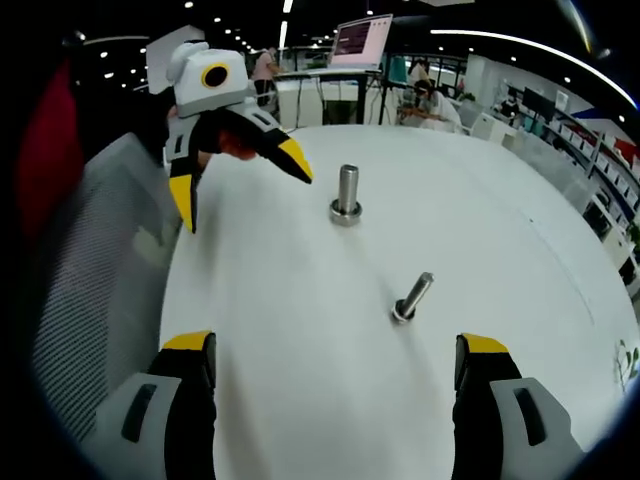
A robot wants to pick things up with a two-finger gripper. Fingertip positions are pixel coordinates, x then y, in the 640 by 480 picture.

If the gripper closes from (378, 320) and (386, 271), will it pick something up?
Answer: No

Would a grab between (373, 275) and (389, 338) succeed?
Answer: No

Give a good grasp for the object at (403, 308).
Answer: [[402, 272], [422, 331]]

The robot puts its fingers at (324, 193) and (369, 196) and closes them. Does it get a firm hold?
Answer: Yes

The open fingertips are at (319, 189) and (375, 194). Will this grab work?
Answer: Yes

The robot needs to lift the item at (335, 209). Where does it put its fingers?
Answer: [[330, 189], [365, 198]]

